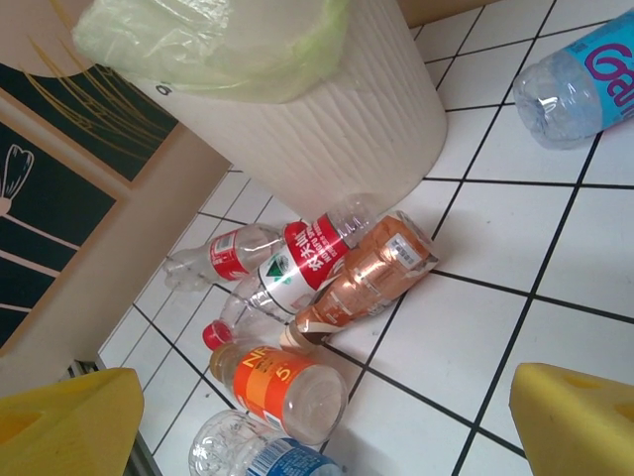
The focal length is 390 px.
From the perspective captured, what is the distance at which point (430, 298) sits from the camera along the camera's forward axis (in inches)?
12.92

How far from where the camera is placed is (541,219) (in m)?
0.31

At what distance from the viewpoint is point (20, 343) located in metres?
0.66

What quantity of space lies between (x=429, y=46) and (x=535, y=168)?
1.017 ft

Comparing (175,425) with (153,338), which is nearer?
(175,425)

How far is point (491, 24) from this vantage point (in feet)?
1.62

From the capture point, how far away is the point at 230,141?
1.152 ft

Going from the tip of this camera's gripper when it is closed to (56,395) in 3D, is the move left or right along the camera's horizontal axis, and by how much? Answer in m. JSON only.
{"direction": "left", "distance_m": 0.053}

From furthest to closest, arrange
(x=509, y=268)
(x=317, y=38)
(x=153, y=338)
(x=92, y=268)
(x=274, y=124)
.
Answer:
(x=92, y=268) > (x=153, y=338) > (x=274, y=124) > (x=509, y=268) > (x=317, y=38)

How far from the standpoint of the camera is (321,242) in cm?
36.1

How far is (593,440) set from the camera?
0.217ft

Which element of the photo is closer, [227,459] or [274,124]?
[227,459]

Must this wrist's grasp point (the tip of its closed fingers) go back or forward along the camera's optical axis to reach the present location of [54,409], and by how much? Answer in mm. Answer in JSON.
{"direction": "back", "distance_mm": 23}

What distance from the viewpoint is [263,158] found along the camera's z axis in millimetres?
361

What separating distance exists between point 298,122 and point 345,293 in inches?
5.80

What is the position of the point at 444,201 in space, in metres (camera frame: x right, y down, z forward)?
(0.124, -0.039, 0.379)

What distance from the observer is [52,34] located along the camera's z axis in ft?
2.06

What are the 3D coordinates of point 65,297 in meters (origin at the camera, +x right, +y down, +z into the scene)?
(-0.446, 0.097, 0.689)

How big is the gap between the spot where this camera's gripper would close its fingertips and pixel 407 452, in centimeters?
21.9

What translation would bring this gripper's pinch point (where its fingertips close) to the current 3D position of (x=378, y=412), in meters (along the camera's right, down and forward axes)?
(0.046, 0.096, 0.208)

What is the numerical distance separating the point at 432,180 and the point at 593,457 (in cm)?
35.9

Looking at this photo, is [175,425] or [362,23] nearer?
[362,23]

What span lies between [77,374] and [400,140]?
66.8 centimetres

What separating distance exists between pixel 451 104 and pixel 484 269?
23.1 cm

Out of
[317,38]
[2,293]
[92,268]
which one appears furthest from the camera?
[92,268]

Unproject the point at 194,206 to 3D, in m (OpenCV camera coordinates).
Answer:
(-0.251, -0.073, 0.805)

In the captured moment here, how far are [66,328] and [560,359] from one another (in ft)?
2.49
